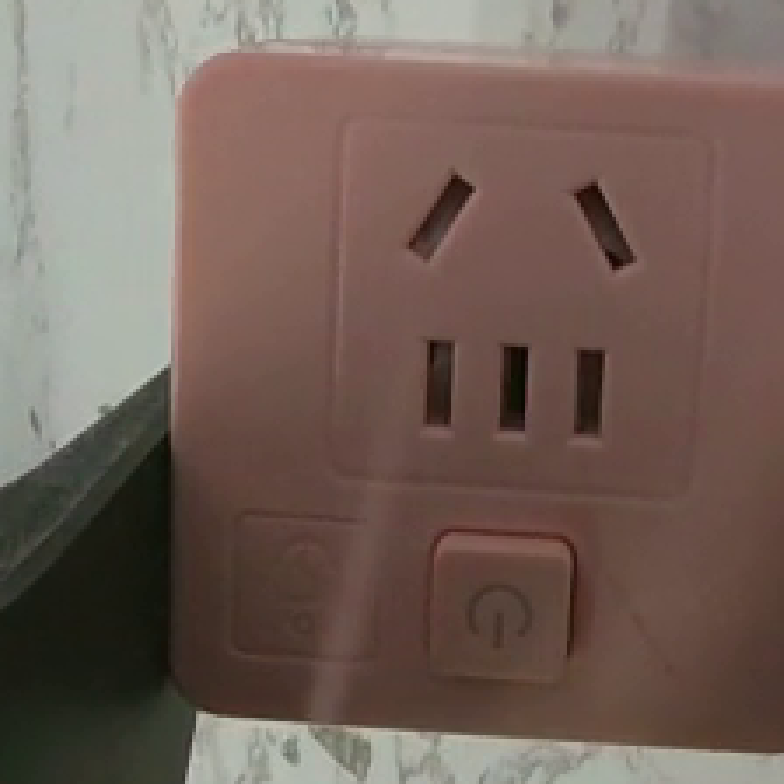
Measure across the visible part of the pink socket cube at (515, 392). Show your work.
Real span ≈ 5.8 cm
Endpoints: (494, 734), (537, 56)
Span in pixels = √((537 − 494)² + (734 − 56)²) = 679 px
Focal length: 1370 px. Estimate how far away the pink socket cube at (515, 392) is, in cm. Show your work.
Distance from the camera = focal length × real span ÷ span in pixels = 1370 × 5.8 ÷ 679 = 11.7 cm
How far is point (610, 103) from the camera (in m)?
0.112
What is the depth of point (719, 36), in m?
0.178
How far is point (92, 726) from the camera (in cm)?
9.9
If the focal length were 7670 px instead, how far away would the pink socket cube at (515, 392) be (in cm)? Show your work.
Distance from the camera = focal length × real span ÷ span in pixels = 7670 × 5.8 ÷ 679 = 65.5 cm
